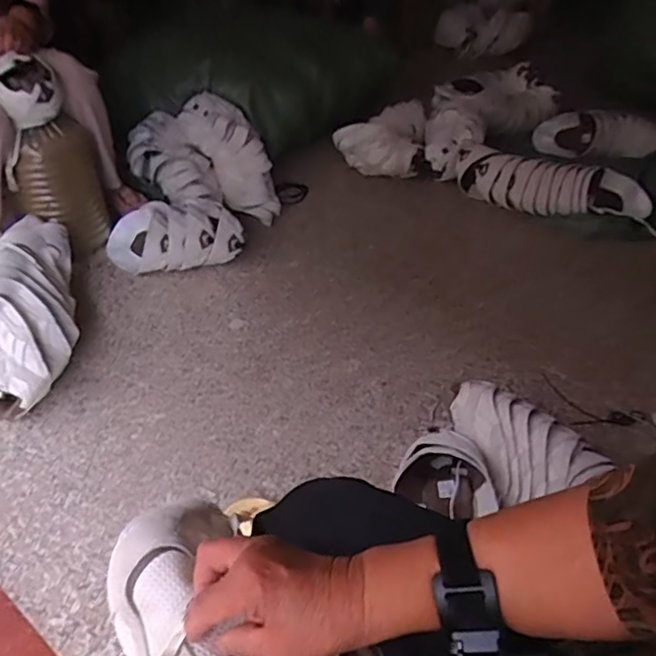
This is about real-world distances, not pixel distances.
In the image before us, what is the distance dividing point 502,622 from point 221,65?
1.719m

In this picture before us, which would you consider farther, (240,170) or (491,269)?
(240,170)

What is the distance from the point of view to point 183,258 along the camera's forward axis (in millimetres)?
1363

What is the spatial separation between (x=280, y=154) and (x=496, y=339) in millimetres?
897

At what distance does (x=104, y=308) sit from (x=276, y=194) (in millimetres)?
581

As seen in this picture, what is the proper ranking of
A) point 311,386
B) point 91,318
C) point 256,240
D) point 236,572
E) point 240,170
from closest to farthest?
point 236,572
point 311,386
point 91,318
point 256,240
point 240,170

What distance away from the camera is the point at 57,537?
90.2 cm

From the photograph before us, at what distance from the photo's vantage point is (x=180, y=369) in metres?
1.172

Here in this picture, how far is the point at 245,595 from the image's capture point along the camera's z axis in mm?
339

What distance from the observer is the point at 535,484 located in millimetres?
839

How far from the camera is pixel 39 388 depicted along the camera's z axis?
1.026 metres

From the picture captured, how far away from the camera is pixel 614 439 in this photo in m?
1.012

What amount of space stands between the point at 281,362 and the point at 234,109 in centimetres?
83.4

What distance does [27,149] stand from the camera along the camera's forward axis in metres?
1.269

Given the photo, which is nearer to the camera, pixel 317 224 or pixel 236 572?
pixel 236 572

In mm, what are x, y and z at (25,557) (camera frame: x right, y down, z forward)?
(-458, 347, 875)

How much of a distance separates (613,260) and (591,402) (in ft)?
1.336

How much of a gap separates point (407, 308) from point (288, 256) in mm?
340

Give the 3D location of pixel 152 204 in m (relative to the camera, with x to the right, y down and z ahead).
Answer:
(-0.427, -0.300, 1.409)

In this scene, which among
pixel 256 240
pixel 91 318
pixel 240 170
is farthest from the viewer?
pixel 240 170

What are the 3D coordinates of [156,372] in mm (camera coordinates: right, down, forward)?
(-344, 90, 1162)

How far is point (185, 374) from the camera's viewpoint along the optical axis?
45.69 inches
